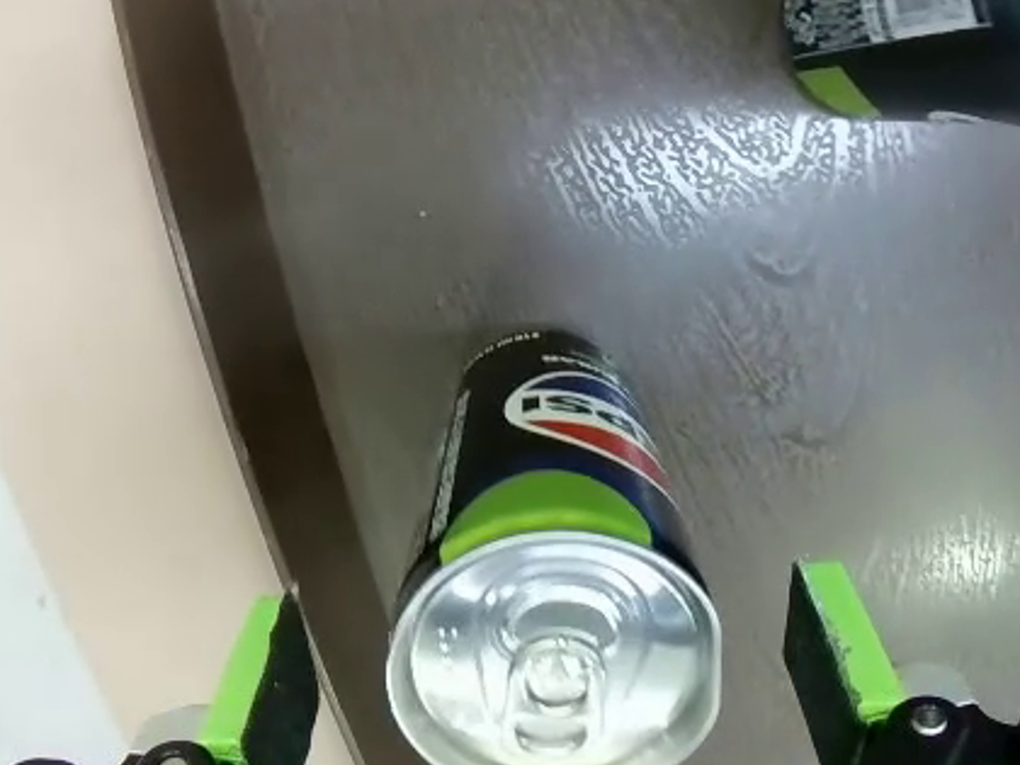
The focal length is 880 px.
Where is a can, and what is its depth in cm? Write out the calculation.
Location: (557, 637)
Endpoints: (422, 541), (709, 603)
Size in pixels = sqrt((709 - 422)**2 + (603 - 541)**2) = 294 px
True size ~ 4.5 cm
Depth = focal length * true size / size in pixels = 880 * 4.5 / 294 = 13.5 cm
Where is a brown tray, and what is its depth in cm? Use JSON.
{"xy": [914, 435], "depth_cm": 24.7}
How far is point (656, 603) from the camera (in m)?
0.123
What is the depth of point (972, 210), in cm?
23.0
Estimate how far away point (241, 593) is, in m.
0.252
